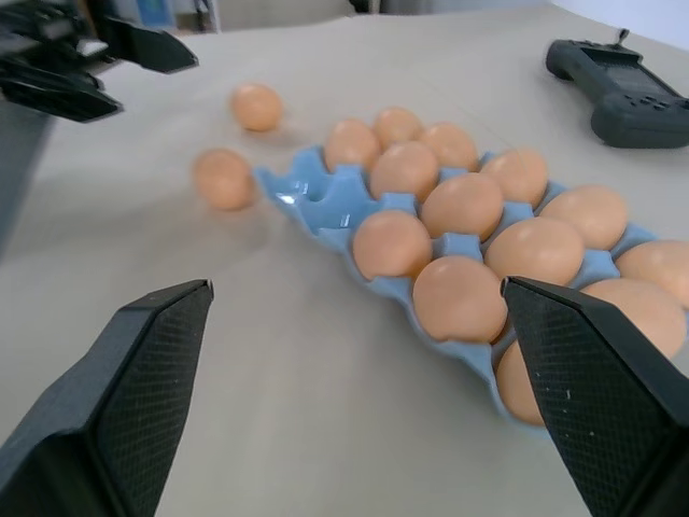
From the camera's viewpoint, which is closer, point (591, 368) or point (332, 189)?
point (591, 368)

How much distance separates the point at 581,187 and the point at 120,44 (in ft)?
1.093

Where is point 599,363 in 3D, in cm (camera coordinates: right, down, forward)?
(4.2, 1.7, 6.7)

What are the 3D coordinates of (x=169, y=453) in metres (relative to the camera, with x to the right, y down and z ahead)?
(-0.030, 0.035, 0.075)

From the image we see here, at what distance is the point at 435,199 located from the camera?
0.854 ft

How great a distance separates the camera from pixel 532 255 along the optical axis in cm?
22.2

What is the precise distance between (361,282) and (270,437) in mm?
102

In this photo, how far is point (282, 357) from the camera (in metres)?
0.219

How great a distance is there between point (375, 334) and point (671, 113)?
0.356 meters

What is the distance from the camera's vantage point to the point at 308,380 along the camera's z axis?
0.685ft

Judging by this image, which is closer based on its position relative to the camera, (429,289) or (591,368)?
(591,368)

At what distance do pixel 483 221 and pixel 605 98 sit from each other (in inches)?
10.20

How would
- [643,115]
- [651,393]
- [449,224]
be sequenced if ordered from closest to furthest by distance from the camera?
[651,393]
[449,224]
[643,115]

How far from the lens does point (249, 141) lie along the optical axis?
395 millimetres

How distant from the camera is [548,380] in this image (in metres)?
0.083

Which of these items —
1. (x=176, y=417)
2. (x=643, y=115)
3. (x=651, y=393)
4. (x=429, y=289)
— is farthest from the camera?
(x=643, y=115)

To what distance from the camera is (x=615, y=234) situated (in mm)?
238

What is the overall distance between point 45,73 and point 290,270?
17.7 centimetres

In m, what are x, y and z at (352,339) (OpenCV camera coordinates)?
(0.008, 0.044, 0.227)

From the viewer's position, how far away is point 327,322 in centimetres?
23.6

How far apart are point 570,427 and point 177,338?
0.073 m

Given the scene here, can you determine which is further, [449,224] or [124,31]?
[124,31]

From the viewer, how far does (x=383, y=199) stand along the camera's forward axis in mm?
272
